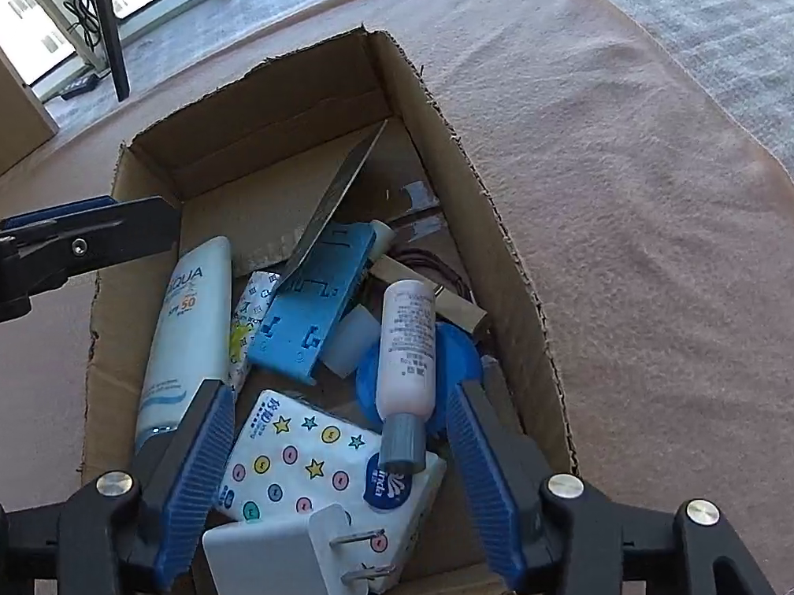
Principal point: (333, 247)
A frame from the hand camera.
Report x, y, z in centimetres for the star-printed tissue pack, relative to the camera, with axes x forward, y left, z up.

[16.2, 0.9, -6.6]

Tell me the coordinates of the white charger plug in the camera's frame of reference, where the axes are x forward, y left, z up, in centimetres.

[12.6, 1.6, -8.8]

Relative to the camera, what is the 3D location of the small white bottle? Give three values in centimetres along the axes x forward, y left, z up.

[17.0, -2.4, -3.2]

